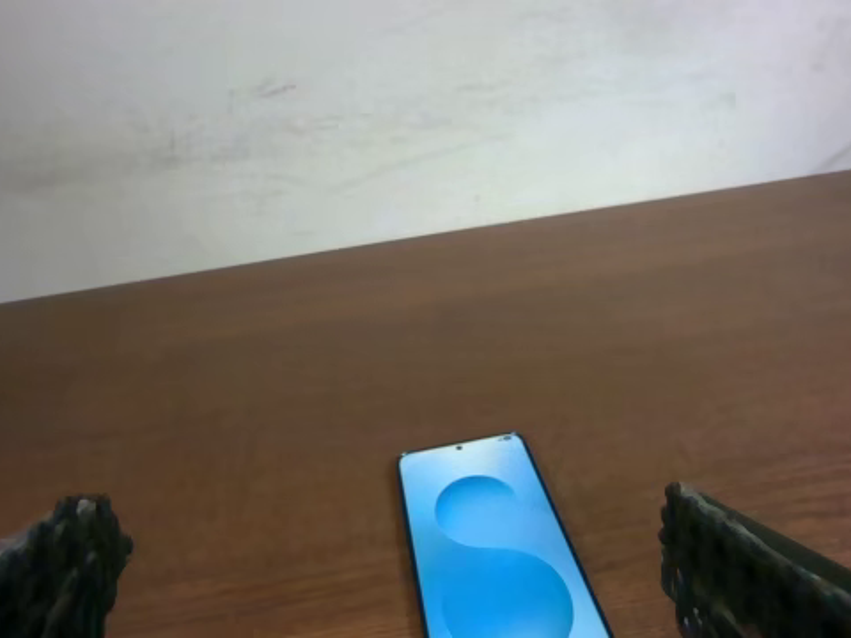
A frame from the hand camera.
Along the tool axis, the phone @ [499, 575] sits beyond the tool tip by 4in.
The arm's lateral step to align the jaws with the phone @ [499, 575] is 2in to the right.
